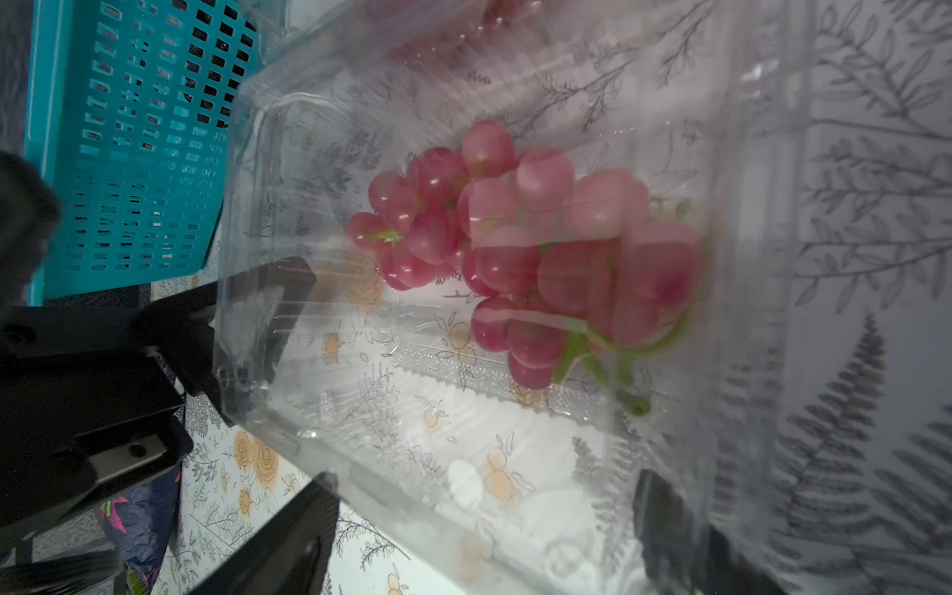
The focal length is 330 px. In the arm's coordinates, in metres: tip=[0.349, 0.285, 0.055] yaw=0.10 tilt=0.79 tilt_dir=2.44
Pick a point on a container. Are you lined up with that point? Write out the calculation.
Container: pixel (491, 459)
Going straight down, the gripper lands at: (545, 446)
Offset right in the picture ~ -0.025 m
Offset up in the picture ~ -0.011 m
Picture right, in the arm's axes = (cos(yaw), sin(yaw)) = (cos(0.10), sin(0.10)) = (0.995, 0.100)
Picture up, in the arm's axes = (-sin(yaw), cos(yaw)) = (-0.100, 0.995)
Move = offset right * picture right + offset up * picture up = -0.025 * (0.995, 0.100) + (-0.011) * (-0.100, 0.995) = (-0.024, -0.013) m
New position = tip + move = (0.349, 0.285) + (-0.024, -0.013) = (0.325, 0.272) m
Length of the move = sqrt((-0.024)**2 + (-0.013)**2) = 0.027 m
Lined up (within 0.02 m)? 0.027 >= 0.02, so no
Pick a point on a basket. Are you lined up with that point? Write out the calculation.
Basket: pixel (140, 69)
Going straight down, the gripper lands at: (545, 446)
Offset right in the picture ~ -0.250 m
Offset up in the picture ~ 0.200 m
Picture right, in the arm's axes = (cos(yaw), sin(yaw)) = (cos(0.10), sin(0.10)) = (0.995, 0.100)
Picture up, in the arm's axes = (-sin(yaw), cos(yaw)) = (-0.100, 0.995)
Move = offset right * picture right + offset up * picture up = -0.250 * (0.995, 0.100) + 0.200 * (-0.100, 0.995) = (-0.269, 0.174) m
New position = tip + move = (0.349, 0.285) + (-0.269, 0.174) = (0.080, 0.459) m
Length of the move = sqrt((-0.269)**2 + 0.174**2) = 0.320 m
Lined up (within 0.02 m)? 0.320 >= 0.02, so no
